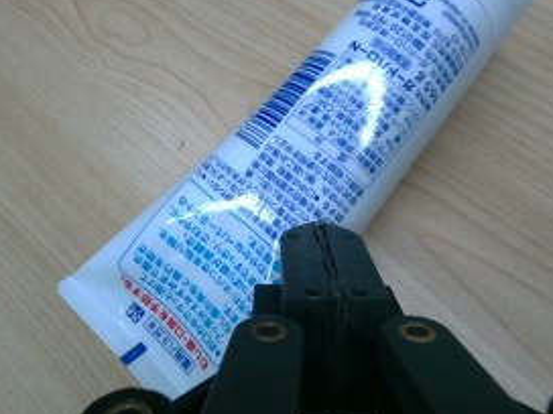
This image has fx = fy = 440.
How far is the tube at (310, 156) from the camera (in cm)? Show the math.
True size ≈ 4.1 cm
Edges: (262, 105), (369, 219)
Apparent size = √((369 − 262)² + (219 − 105)²) = 156 px
Distance = focal length × true size ÷ apparent size = 440 × 4.1 ÷ 156 = 11.6 cm
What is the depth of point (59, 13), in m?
0.17
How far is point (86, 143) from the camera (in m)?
0.15
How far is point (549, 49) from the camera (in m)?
0.15
